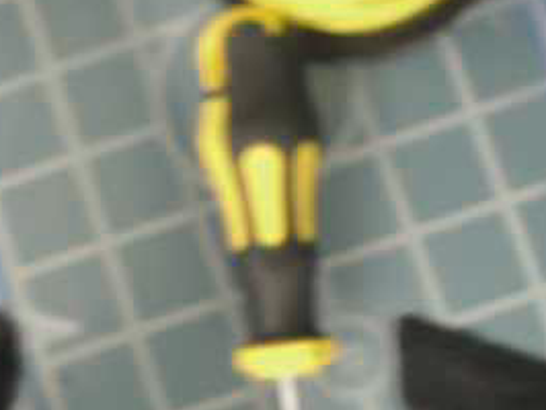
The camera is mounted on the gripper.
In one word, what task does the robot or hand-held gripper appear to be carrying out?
Grasping
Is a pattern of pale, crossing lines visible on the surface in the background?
Yes, pale crossing lines are visible on the background surface.
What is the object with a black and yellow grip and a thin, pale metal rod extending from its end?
A screwdriver
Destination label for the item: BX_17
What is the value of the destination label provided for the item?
The destination label is BX_17.
what is distance of the handle at <263, 195> to the camera
Give it in centimetres. Tell me briefly.
31.0cm from the camera.
